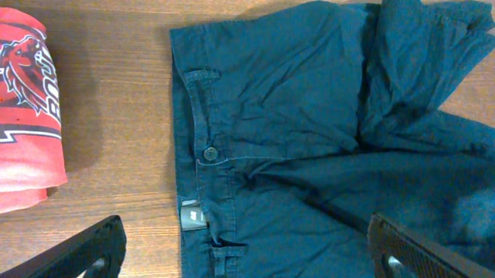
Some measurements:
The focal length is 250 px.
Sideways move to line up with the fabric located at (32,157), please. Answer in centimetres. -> left: 21.1 cm
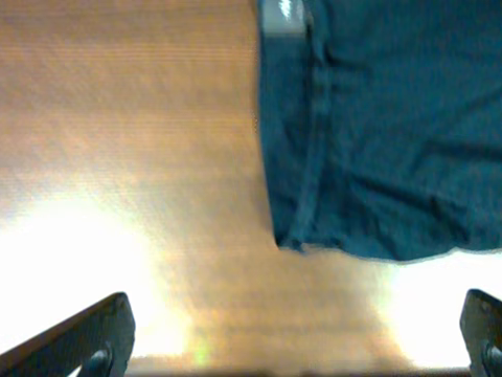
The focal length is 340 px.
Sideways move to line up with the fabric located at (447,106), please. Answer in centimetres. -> right: 10.6 cm
